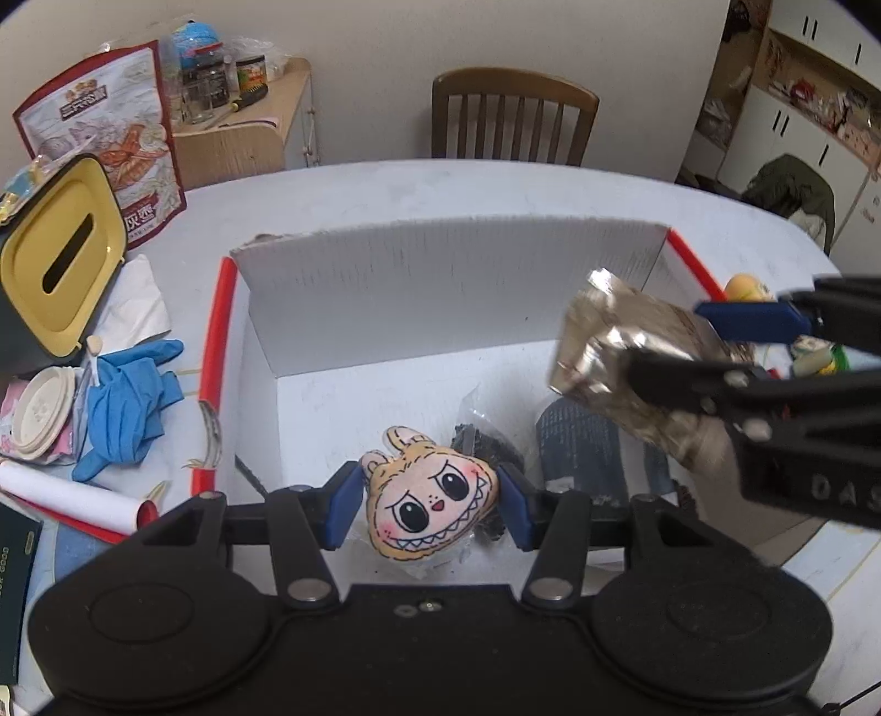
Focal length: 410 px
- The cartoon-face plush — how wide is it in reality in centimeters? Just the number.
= 4.1
